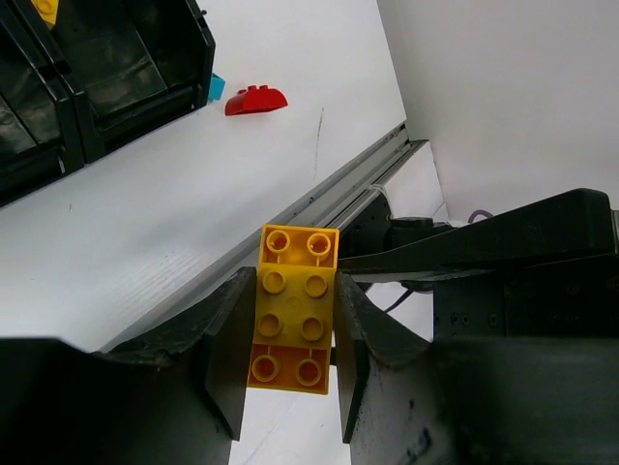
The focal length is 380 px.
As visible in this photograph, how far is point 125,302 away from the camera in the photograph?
32.3 centimetres

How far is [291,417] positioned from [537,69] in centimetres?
60.3

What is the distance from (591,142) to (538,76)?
0.422ft

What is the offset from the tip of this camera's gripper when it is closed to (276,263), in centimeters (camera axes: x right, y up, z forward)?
(-0.8, 0.6, 0.6)

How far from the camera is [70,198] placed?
0.292m

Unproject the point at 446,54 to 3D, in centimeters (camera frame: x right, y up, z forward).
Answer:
(22.7, 30.0, 62.5)

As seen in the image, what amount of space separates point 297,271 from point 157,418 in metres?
0.094

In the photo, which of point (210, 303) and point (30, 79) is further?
point (30, 79)

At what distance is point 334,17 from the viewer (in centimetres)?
52.4

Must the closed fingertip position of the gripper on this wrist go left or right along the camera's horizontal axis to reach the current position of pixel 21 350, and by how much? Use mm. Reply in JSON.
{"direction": "left", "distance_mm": 19}

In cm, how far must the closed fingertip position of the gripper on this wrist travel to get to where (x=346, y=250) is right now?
38.2

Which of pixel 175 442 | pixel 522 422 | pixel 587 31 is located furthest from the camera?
pixel 587 31

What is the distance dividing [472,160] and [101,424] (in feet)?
2.428

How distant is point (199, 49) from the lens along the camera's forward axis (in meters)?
0.298

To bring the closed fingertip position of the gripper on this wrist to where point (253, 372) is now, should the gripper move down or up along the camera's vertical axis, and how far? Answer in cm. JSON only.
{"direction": "down", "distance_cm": 3.4}

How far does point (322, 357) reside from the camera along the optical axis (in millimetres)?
145

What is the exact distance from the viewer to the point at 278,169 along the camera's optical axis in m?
0.450

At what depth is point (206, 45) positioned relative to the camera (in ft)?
0.955

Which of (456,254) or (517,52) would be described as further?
(517,52)

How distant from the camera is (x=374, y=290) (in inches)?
23.76

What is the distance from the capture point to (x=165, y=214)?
349 millimetres

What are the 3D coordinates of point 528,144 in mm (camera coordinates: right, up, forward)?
(360, 150, 619)

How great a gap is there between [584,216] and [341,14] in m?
0.521

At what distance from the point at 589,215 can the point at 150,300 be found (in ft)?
1.071

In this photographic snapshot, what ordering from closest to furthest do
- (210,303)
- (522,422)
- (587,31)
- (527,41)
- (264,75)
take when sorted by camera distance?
(522,422) < (210,303) < (264,75) < (587,31) < (527,41)

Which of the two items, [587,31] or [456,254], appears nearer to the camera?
[456,254]

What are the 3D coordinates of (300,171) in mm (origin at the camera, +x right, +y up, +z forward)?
(-12, 80, 478)
